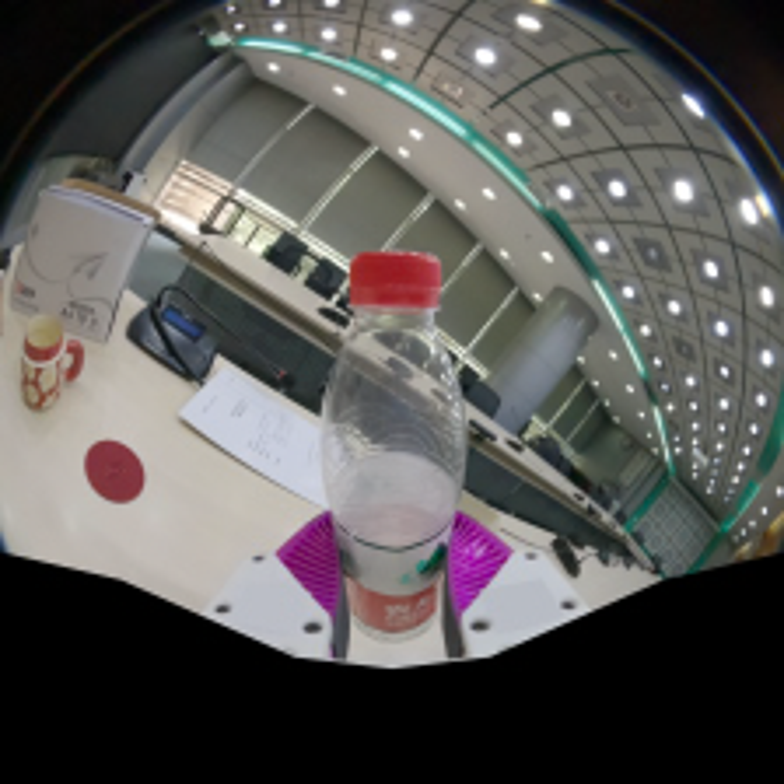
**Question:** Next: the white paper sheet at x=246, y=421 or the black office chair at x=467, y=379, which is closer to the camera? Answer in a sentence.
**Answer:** The closer one is the white paper sheet.

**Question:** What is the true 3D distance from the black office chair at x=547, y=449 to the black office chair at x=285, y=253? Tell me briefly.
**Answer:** About 4637mm.

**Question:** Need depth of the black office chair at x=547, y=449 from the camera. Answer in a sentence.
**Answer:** The depth is 3809mm.

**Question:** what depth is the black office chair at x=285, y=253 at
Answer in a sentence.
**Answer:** The depth is 3906mm.

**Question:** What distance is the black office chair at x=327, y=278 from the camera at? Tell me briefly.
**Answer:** About 4211mm from the camera.

